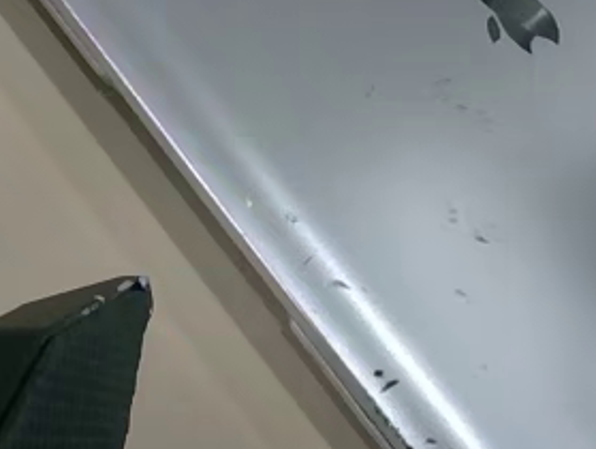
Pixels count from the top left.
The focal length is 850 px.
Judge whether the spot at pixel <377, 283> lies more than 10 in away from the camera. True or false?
False.
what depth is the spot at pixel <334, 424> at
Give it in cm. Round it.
Around 13 cm.
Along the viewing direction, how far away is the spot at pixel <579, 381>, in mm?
Around 158 mm.
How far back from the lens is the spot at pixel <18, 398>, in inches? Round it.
Around 3 in.
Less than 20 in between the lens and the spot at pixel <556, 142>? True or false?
True.
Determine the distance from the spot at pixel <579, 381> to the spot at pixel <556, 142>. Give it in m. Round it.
Around 0.06 m.
